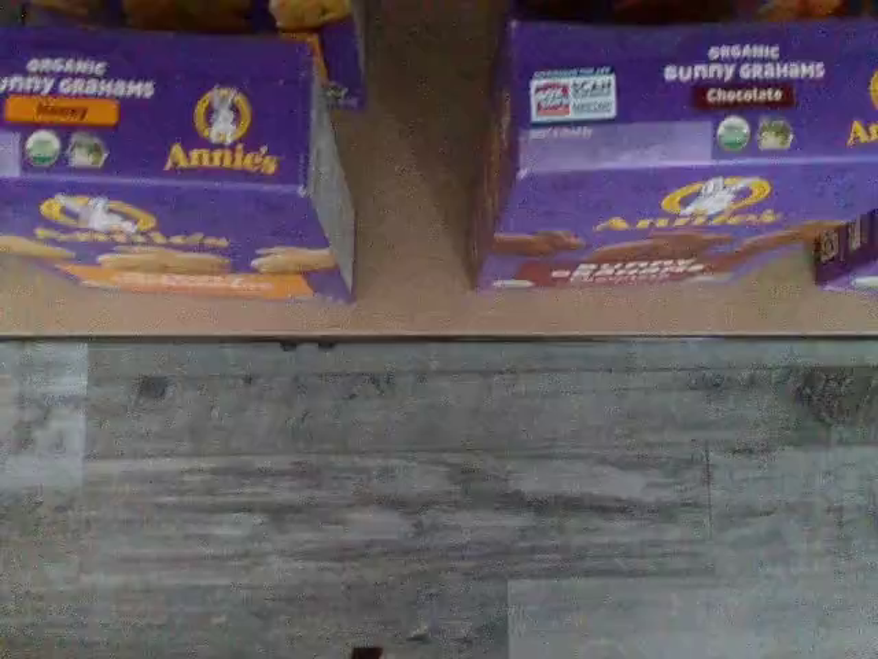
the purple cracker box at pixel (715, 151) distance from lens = 9.6 inches
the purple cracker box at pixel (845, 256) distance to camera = 16.5 inches
